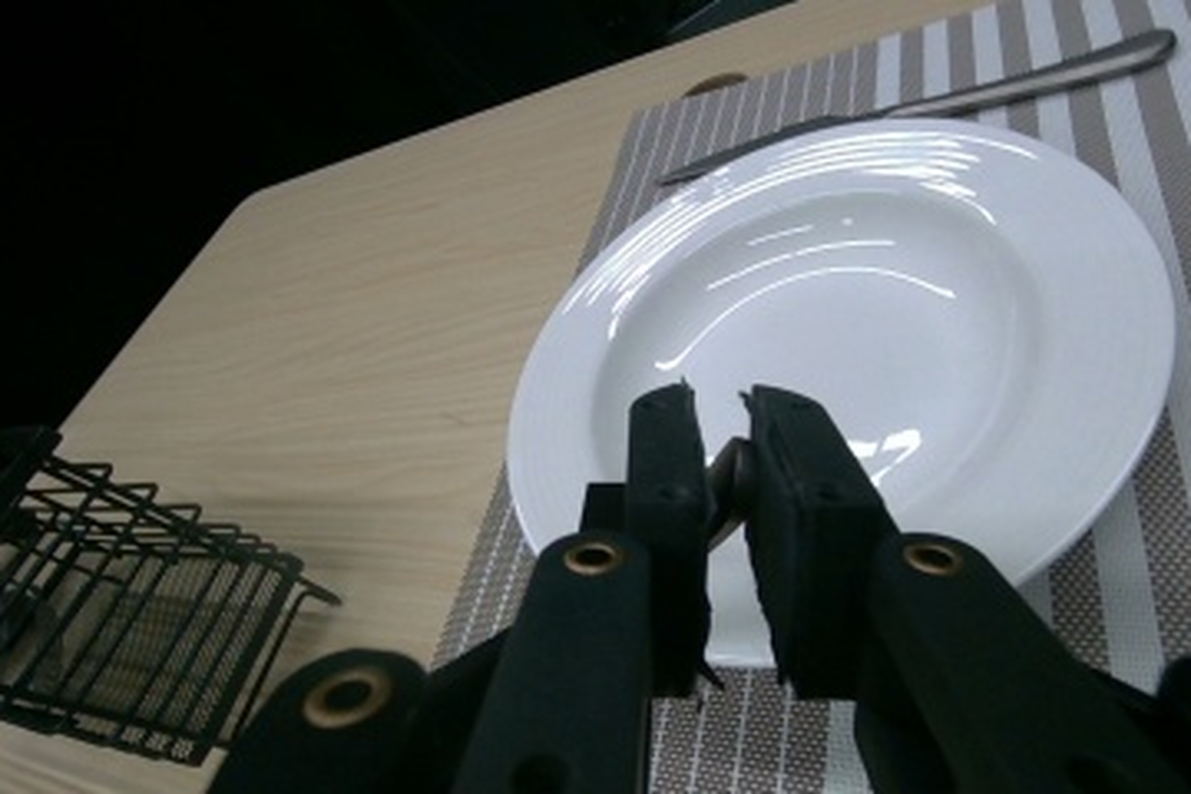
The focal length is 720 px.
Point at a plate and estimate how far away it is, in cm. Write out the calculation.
Position in the image: (904, 272)
Edge pixels: (549, 321), (1170, 364)
Span in the image = √((1170 − 549)² + (364 − 321)²) = 622 px
True span ≈ 21.1 cm
Distance from the camera = focal length × true span / span in the image = 720 × 21.1 / 622 = 24.4 cm
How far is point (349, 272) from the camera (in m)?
0.508
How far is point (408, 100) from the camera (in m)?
1.665
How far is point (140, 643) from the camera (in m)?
0.356
